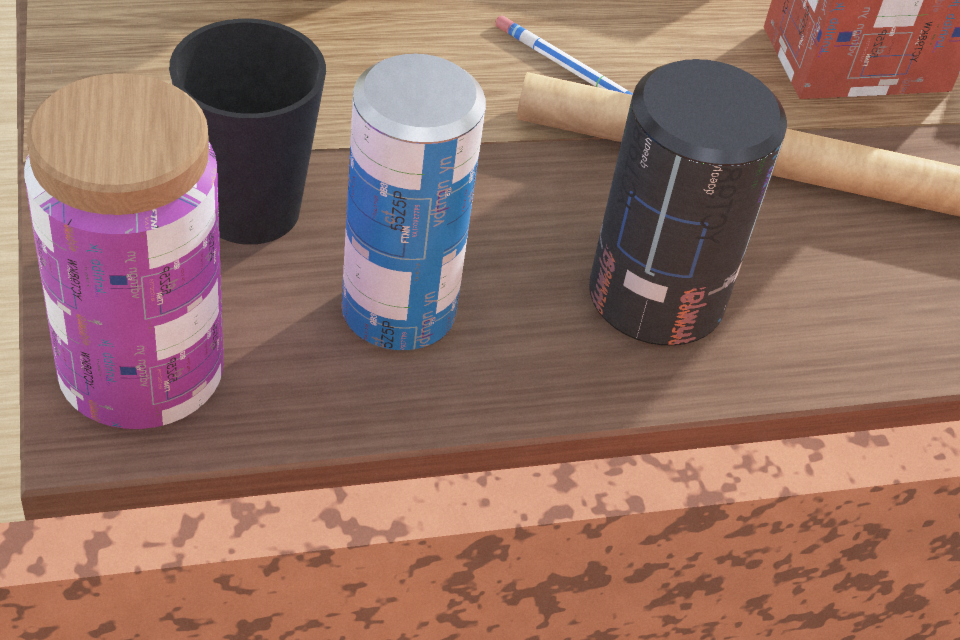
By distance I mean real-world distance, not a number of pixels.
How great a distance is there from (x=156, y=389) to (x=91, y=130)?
0.386 ft

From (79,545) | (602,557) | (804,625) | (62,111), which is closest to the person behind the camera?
(79,545)

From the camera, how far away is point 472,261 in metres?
0.73

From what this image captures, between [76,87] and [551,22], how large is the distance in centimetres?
35.6

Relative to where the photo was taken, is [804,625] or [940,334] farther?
[940,334]

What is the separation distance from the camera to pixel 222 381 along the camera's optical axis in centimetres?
66.1

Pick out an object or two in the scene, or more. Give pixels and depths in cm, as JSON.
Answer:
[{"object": "cup", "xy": [257, 142], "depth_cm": 65.9}, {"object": "pen", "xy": [557, 55], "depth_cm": 82.5}]

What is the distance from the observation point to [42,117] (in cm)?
55.3

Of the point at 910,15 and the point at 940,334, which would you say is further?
the point at 910,15

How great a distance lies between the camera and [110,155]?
54.4cm

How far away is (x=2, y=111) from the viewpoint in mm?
2053

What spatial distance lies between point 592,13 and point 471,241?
20.1cm

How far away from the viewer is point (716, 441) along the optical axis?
686 millimetres

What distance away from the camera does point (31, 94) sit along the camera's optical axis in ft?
2.52

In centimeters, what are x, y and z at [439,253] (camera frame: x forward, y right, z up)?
(63.6, -1.7, 2.8)

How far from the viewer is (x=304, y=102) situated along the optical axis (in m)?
0.66

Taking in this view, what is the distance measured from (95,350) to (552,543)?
244 millimetres

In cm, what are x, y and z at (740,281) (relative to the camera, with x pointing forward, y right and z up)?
(73.6, 12.7, 1.9)
